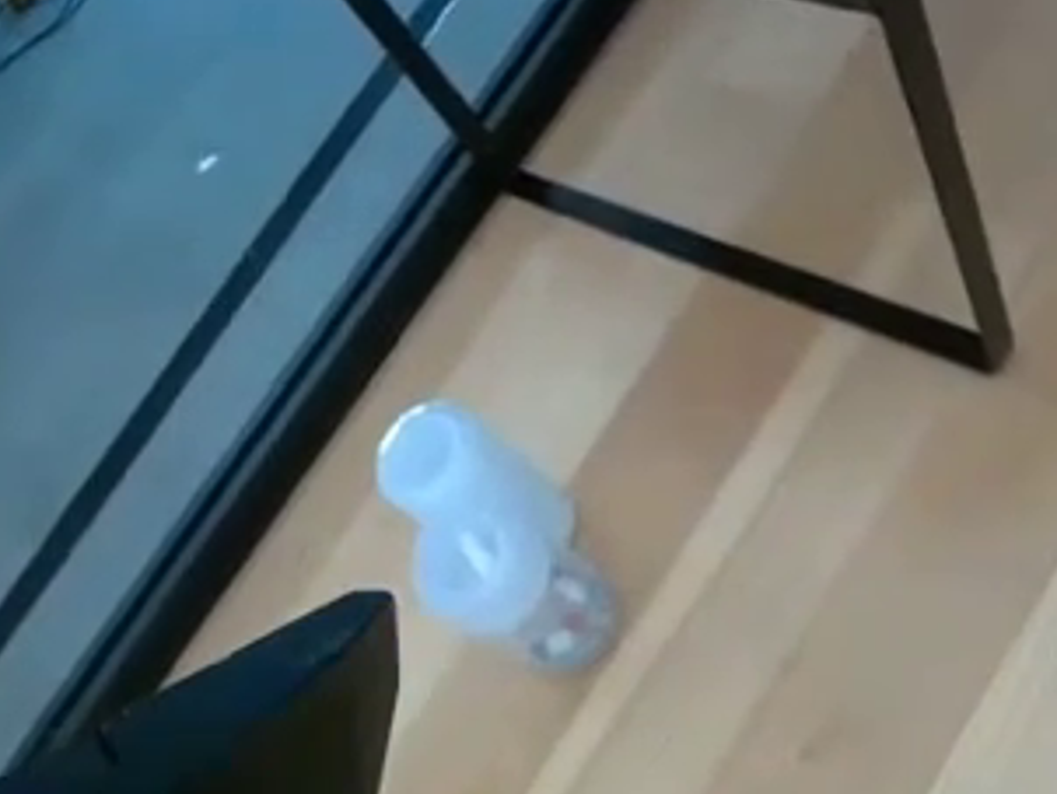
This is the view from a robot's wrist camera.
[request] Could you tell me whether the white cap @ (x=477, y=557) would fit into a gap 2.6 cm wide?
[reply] no
